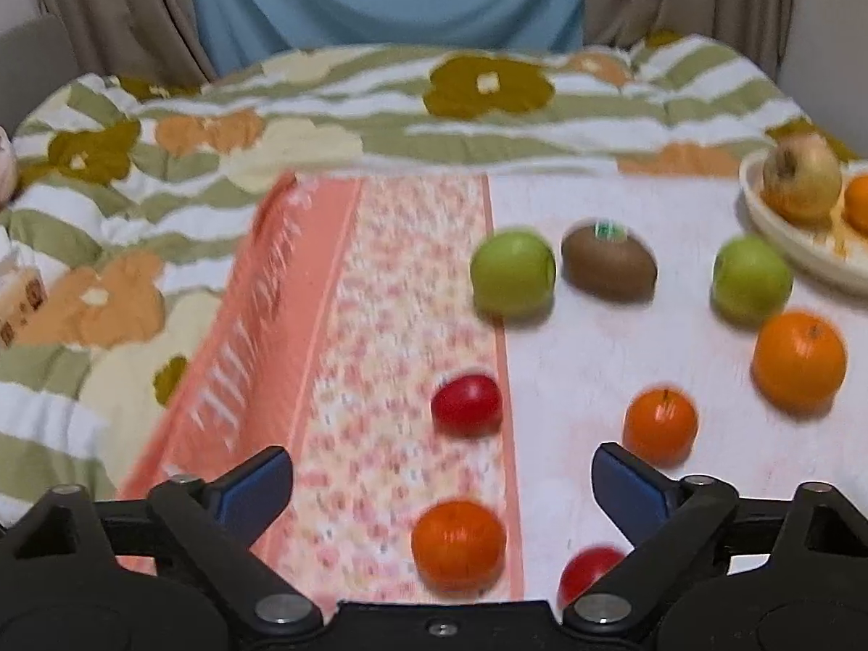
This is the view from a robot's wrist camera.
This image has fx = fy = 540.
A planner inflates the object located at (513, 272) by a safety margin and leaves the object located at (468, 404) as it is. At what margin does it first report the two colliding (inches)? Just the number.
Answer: 2.2
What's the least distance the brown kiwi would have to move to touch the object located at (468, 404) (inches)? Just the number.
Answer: 4.0
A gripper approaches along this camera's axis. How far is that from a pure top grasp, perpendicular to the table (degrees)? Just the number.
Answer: 46
